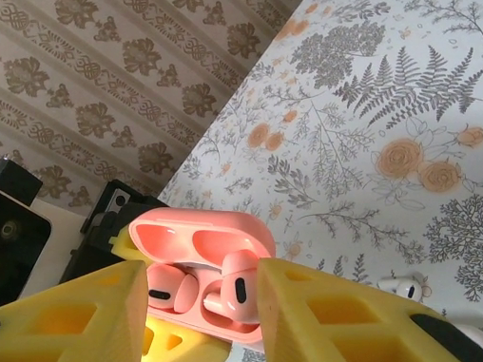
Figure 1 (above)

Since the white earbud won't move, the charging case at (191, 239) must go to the right in the image to meet it.
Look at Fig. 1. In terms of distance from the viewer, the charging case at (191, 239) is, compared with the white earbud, closer.
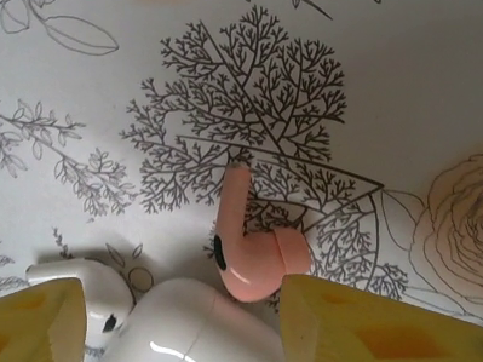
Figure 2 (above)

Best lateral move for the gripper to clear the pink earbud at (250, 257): left.
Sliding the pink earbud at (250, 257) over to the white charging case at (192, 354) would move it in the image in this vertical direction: down.
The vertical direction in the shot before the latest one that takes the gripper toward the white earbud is down.
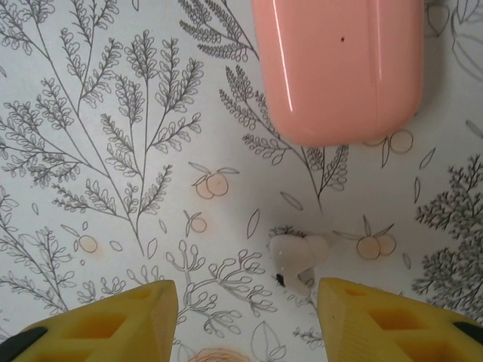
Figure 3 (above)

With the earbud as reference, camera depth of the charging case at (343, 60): closer.
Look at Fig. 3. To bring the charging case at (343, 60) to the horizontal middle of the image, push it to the left.
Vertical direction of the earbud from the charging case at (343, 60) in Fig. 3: down
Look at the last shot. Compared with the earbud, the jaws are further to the left in the image.
